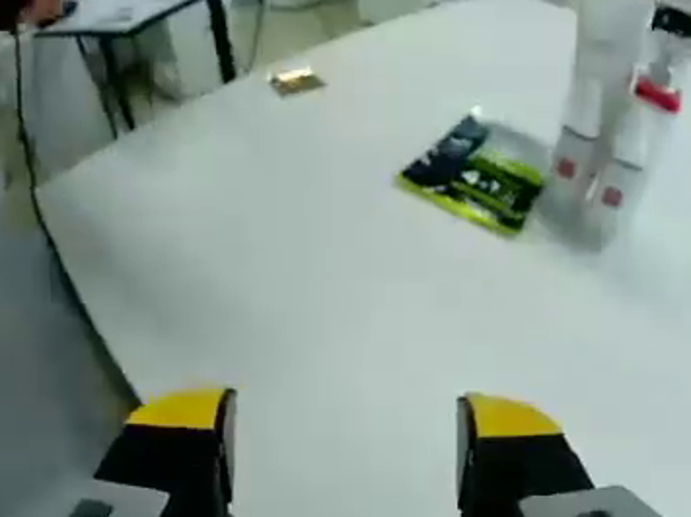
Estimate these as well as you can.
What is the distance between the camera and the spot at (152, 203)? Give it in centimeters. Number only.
34.4
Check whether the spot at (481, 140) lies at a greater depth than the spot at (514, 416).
yes
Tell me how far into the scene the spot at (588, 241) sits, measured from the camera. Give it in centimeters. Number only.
28.5
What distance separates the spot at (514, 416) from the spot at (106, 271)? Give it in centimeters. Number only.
30.5
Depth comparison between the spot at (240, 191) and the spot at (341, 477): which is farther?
spot at (240, 191)
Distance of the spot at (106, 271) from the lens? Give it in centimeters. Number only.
29.0
